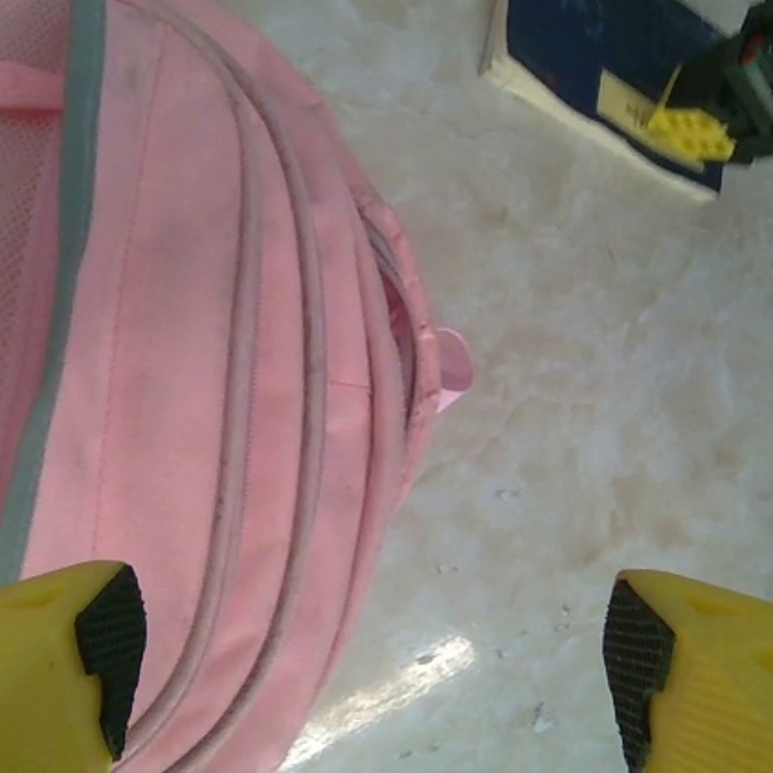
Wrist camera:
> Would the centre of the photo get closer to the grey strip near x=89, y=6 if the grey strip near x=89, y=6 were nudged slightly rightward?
yes
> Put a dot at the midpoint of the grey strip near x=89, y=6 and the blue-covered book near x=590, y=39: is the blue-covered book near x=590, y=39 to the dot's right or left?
right
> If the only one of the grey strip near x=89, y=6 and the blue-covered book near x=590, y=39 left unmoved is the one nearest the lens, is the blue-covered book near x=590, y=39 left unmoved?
no
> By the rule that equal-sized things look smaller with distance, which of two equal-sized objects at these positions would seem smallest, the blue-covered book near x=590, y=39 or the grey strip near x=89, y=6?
the blue-covered book
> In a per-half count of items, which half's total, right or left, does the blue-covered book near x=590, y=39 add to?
right
